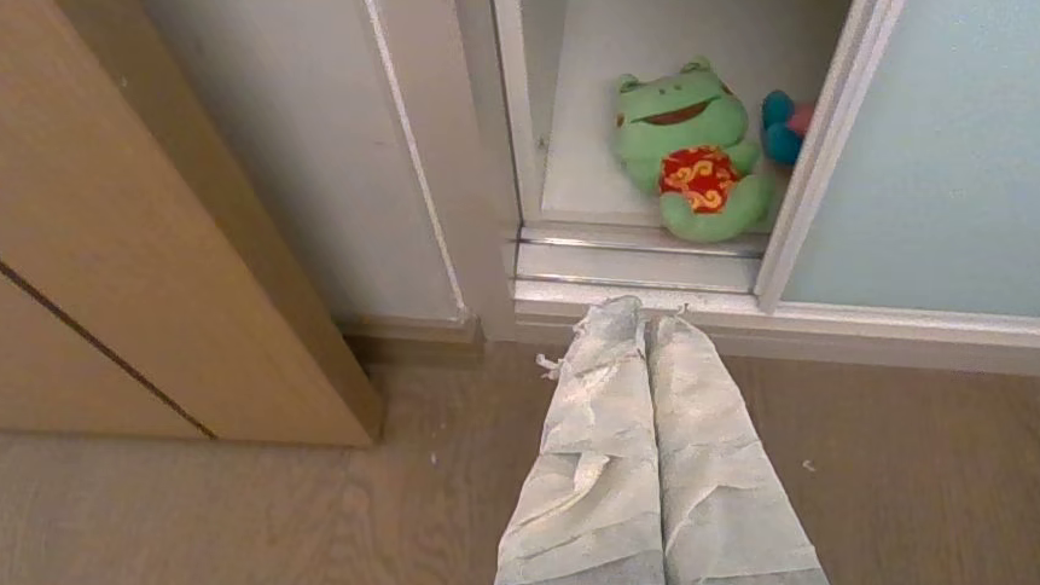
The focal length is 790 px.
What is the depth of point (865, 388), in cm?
78.0
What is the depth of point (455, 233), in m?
0.62
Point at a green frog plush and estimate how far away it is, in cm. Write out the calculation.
Position in the image: (689, 157)
Opposite edges: (659, 77), (722, 239)
Apparent span = sqrt((722 - 659)^2 + (239 - 77)^2) = 174 px
Physical span: about 16.8 cm
Distance from the camera = focal length * physical span / apparent span = 790 * 16.8 / 174 = 76.3 cm
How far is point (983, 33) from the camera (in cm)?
43.7
